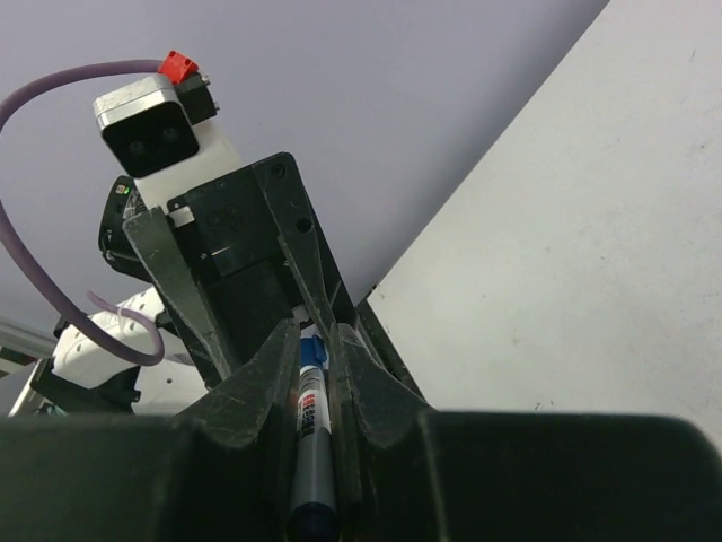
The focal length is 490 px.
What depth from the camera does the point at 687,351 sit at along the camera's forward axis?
44.9 centimetres

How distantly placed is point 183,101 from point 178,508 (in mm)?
242

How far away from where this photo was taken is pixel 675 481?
32mm

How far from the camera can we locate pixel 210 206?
0.834 ft

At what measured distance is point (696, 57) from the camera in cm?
57.9

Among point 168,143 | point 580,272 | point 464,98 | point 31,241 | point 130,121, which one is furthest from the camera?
point 464,98

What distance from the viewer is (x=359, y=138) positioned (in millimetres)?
762

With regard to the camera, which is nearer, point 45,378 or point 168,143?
point 168,143

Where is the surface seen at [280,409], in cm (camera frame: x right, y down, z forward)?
(-1.4, 2.3, 8.2)

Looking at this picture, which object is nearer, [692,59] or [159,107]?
[159,107]

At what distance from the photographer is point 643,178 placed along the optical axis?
0.558 metres

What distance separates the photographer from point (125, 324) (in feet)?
1.420

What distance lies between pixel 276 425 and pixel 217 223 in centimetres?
19.7

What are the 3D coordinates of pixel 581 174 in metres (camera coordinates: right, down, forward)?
(0.273, -0.120, 0.627)

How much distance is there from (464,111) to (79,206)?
60.2cm

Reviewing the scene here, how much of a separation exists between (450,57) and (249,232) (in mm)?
604

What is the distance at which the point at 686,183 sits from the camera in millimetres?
520

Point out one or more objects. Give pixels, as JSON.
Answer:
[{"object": "marker", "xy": [310, 421]}]
